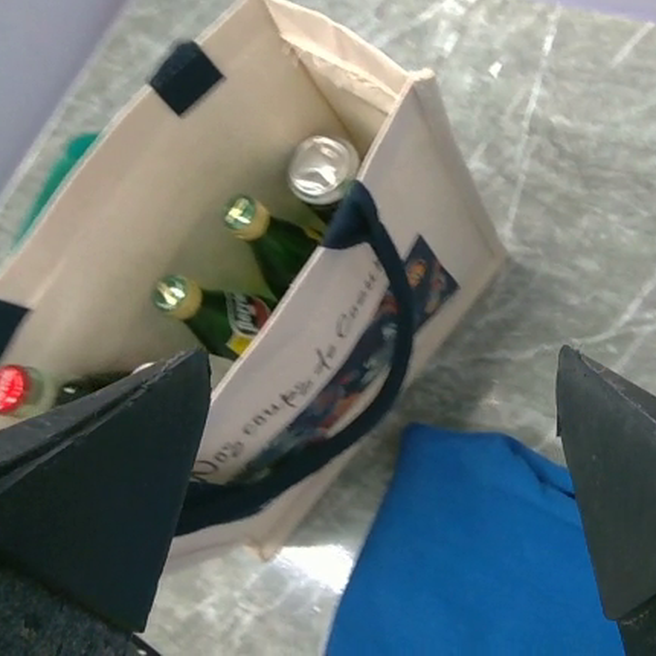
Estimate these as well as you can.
Query: In which direction, right or left, would the dark bottle near (25, 392) travel across the frame if it were brought toward the middle?
Result: Right.
Query: Would sliding the green bottle near (282, 244) leftward in the image start closing the horizontal gap to the dark bottle near (25, 392)?
Result: Yes.
Query: If you spun the picture half a turn, which of the dark bottle near (25, 392) or the green bottle near (282, 244) would sit higher in the frame?
Result: The dark bottle.
